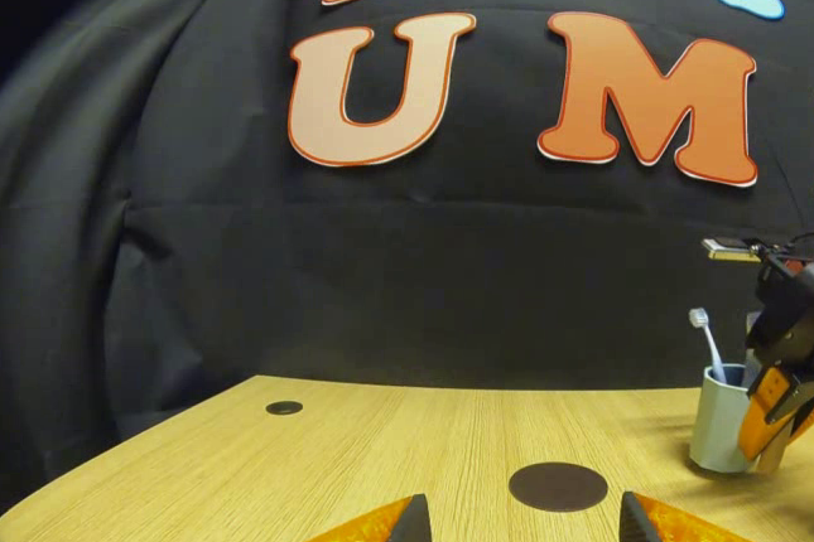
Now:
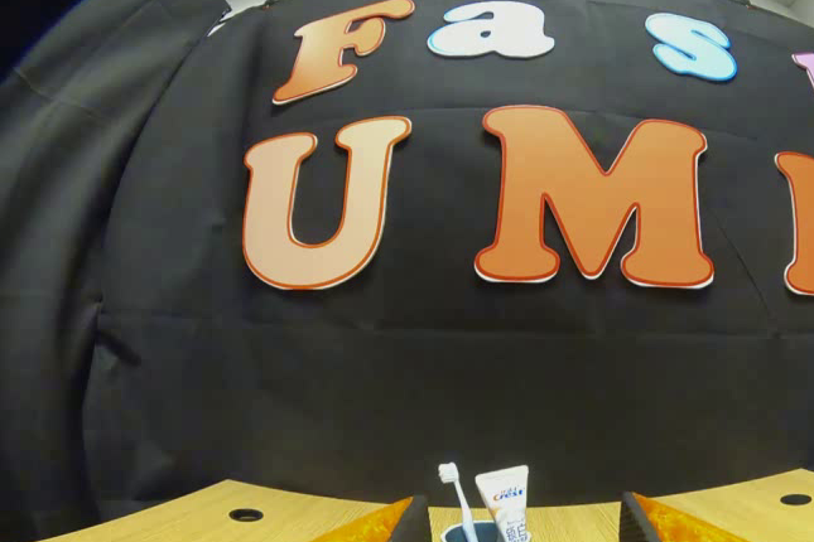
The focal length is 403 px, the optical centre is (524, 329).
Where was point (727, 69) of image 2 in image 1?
[775, 10]
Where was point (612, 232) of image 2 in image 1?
[668, 127]
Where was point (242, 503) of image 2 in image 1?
[279, 396]
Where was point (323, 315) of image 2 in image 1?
[374, 191]
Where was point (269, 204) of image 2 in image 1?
[319, 89]
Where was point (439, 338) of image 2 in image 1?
[499, 214]
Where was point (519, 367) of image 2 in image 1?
[575, 246]
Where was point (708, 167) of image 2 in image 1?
[756, 86]
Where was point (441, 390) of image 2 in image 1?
[497, 265]
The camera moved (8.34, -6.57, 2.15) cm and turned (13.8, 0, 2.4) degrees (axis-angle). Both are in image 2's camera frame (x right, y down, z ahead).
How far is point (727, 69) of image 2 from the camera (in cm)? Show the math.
Same point in image 1: (775, 10)
Lens distortion: too large to triangulate
Depth ≈ 61.0 cm
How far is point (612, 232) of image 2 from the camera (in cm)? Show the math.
Same point in image 1: (668, 127)
Lens distortion: too large to triangulate
Depth ≈ 60.5 cm
